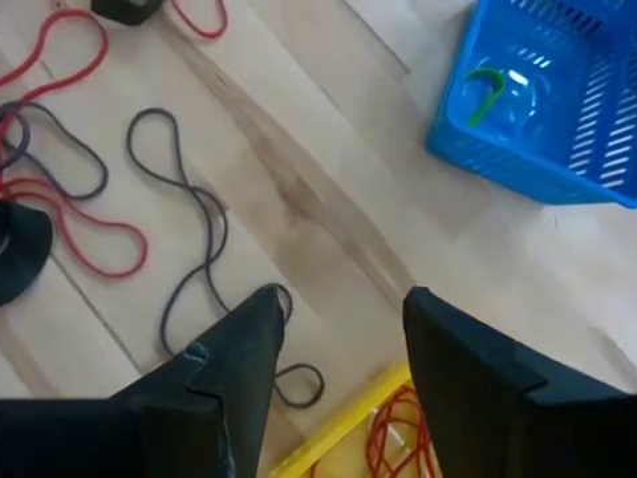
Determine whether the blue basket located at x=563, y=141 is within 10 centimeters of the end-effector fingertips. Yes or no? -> No
